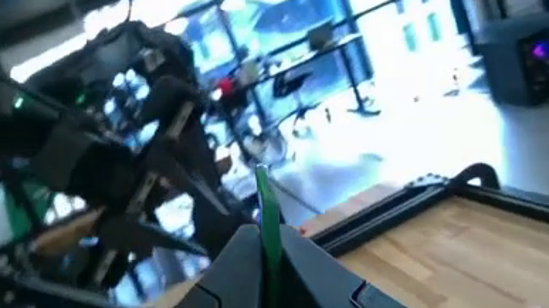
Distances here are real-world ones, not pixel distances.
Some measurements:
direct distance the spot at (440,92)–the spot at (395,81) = 0.6 m
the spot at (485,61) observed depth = 3.5 m
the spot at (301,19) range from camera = 4.7 m
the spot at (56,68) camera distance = 0.4 m
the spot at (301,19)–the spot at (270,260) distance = 4.9 m
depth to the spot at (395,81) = 4.9 m
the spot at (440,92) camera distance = 4.3 m
